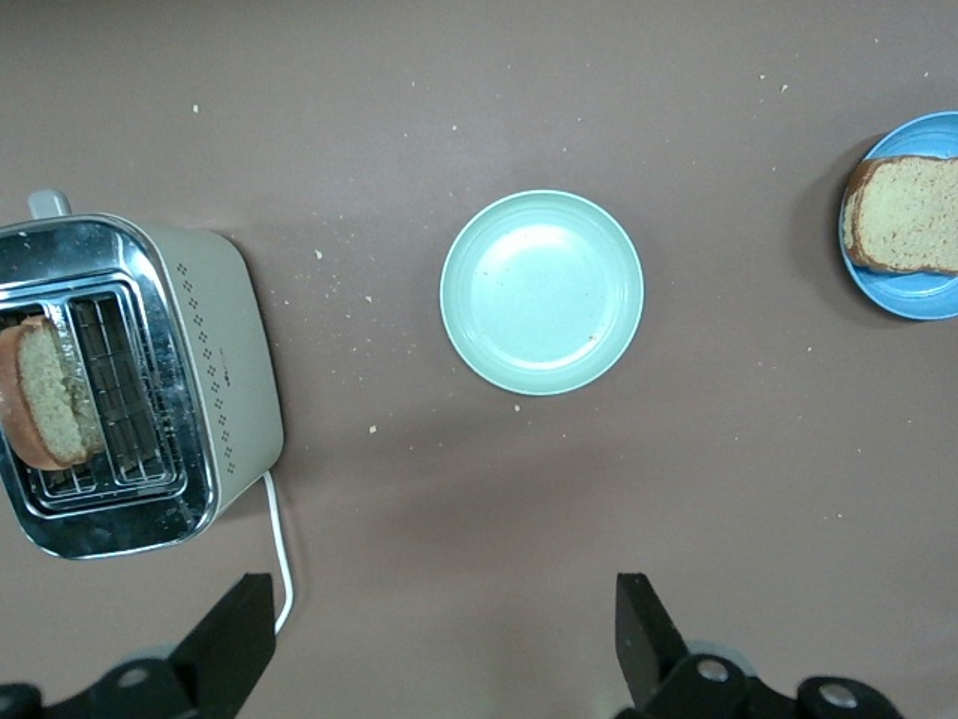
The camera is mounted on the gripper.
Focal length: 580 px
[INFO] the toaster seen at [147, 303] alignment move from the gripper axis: left by 22.6 cm, up by 8.5 cm
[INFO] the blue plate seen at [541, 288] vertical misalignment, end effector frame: up by 10.3 cm
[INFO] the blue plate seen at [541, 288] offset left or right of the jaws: right by 6.7 cm
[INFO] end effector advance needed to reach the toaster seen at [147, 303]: 24.8 cm
